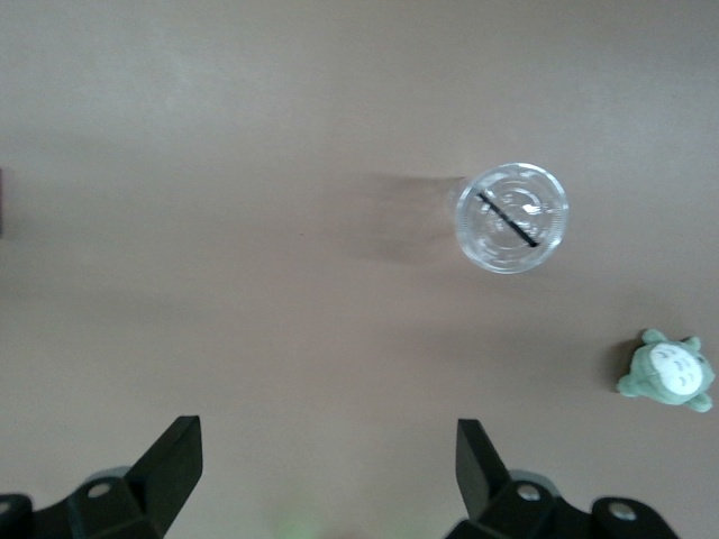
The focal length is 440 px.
Would you say pixel 607,265 lies more than 39in from where the camera is? (Y/N) N
Between the table at 327,444 and the grey-green plush at 669,374, how far is it? Round it. 17in
Please tell me the depth of pixel 449,327 as seen from the camera. Round it. 22in
Can you estimate how far pixel 217,417 is from pixel 47,173? Round it. 14in
How far into the scene is the grey-green plush at 669,374, counting from the camera? Round it. 20in
does the camera sit more than 11in from the table at 327,444
(Y/N) Y
Find the distance between pixel 70,267 and the camera. Round it. 21in
